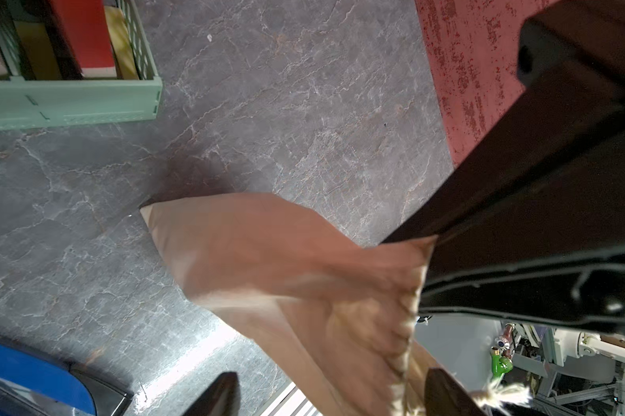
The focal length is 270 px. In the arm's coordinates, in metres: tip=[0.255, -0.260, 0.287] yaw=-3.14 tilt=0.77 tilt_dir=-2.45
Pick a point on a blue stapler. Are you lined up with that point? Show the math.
Blue stapler: pixel (39, 402)
Going straight down, the gripper lands at: (332, 383)
Offset right in the picture ≈ -0.122 m
Offset up in the picture ≈ -0.086 m
Picture right, in the arm's axes = (cos(yaw), sin(yaw)) = (cos(-3.14), sin(-3.14)) = (-1.000, -0.002)
Picture up, in the arm's axes = (-sin(yaw), cos(yaw)) = (0.002, -1.000)
Move = offset right · picture right + offset up · picture up = -0.122 · (-1.000, -0.002) + (-0.086) · (0.002, -1.000) = (0.122, 0.086) m
New position = tip + move = (0.255, -0.260) + (0.122, 0.086) = (0.377, -0.174) m
Distance to move = √(0.122² + 0.086²) = 0.149 m
Lined up (within 0.02 m)? 0.149 ≥ 0.02, so no
